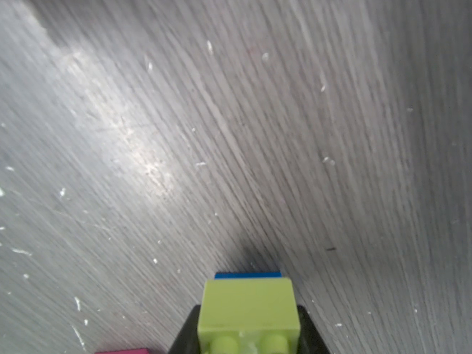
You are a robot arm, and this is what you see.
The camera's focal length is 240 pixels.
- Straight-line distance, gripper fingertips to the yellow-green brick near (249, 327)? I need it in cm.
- Close to 2.3 centimeters.
